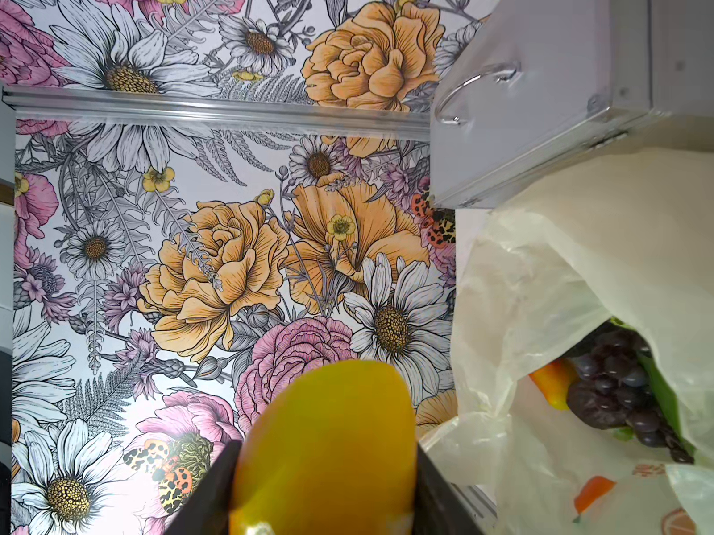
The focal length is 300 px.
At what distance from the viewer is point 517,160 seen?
0.310 m

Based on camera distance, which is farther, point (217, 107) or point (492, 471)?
point (217, 107)

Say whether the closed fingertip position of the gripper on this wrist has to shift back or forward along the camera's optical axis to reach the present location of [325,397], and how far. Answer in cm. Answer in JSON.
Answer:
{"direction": "back", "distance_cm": 1.7}

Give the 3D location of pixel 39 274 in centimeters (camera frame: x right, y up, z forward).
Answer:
(-66.4, -1.3, 54.9)

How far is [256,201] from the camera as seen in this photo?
26.29 inches

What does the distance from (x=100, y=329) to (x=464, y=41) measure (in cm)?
86.2

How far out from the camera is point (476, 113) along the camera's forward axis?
367 mm

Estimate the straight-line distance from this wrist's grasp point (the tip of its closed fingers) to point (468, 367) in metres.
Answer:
0.261

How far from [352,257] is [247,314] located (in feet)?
0.890

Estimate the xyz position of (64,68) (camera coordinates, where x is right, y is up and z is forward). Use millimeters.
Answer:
(-548, 350, 517)

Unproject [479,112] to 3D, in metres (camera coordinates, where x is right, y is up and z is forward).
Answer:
(0.133, 0.161, 0.363)

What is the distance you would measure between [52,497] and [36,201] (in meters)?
0.581

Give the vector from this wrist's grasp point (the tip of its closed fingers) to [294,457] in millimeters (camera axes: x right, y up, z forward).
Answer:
(-1, 15, -26)

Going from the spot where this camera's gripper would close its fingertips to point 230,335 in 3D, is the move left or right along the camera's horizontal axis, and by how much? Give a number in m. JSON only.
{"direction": "left", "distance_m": 0.272}

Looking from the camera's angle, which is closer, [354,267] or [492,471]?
[492,471]

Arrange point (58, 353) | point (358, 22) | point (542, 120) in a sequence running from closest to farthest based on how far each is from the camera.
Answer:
1. point (542, 120)
2. point (358, 22)
3. point (58, 353)

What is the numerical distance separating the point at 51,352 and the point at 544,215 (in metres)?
0.852

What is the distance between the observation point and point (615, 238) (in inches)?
7.76

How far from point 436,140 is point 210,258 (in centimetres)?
49.6

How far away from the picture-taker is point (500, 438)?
30.8 cm

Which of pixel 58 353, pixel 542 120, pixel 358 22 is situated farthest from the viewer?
pixel 58 353

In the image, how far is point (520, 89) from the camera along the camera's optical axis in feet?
0.995

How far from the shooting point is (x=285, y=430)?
0.068m

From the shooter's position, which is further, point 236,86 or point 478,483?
point 236,86

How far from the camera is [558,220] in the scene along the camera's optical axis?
226 millimetres

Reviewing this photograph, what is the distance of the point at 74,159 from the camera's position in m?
0.583

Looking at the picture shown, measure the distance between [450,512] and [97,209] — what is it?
795 mm
